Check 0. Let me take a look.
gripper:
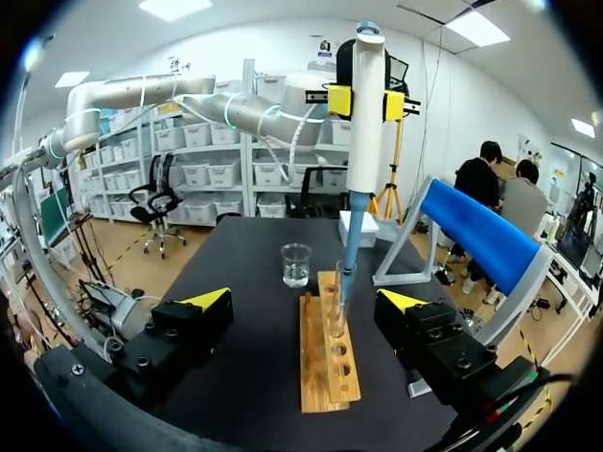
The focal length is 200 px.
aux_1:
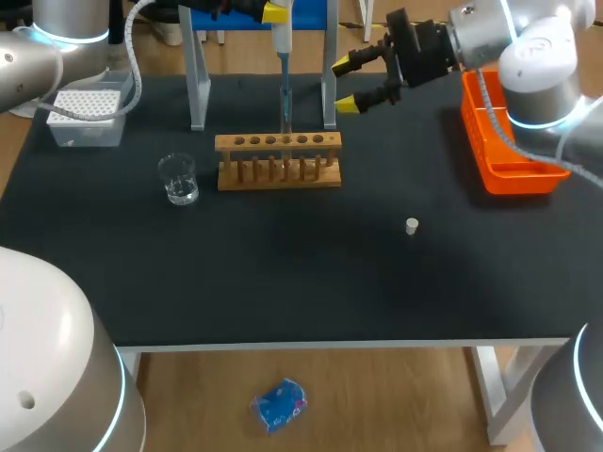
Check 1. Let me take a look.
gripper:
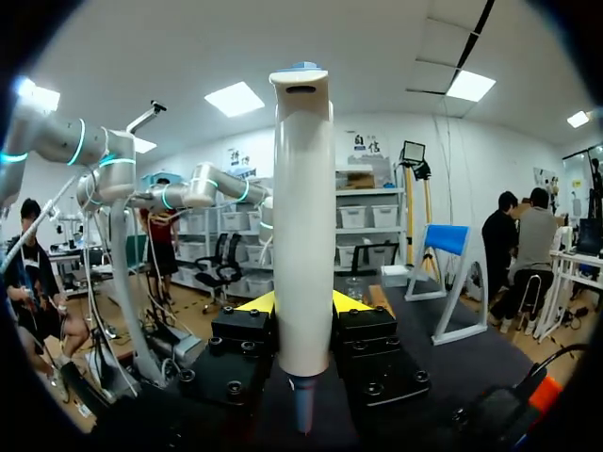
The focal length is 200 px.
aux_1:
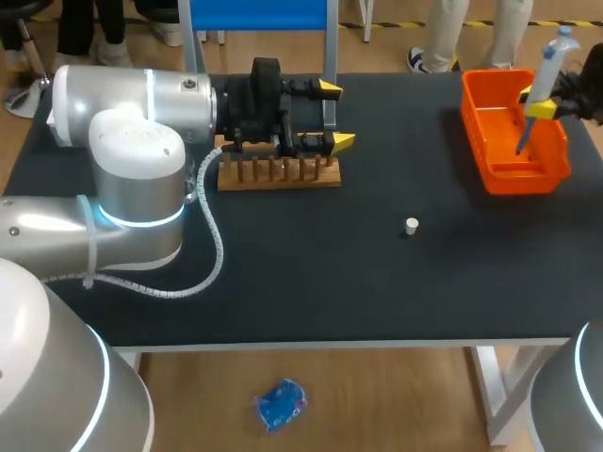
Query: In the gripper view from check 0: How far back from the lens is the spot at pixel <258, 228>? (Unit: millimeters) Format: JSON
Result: {"value_mm": 696}
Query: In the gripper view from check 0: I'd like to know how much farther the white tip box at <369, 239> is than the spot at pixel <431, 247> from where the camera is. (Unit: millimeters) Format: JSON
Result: {"value_mm": 185}
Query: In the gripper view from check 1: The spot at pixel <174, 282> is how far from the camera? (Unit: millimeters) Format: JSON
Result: {"value_mm": 2840}
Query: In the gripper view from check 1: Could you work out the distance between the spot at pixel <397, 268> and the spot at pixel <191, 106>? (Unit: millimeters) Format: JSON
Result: {"value_mm": 2932}
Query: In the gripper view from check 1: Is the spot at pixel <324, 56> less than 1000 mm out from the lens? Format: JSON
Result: {"value": false}
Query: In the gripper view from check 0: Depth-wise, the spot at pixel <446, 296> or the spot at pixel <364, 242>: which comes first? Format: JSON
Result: {"value": "spot at pixel <446, 296>"}
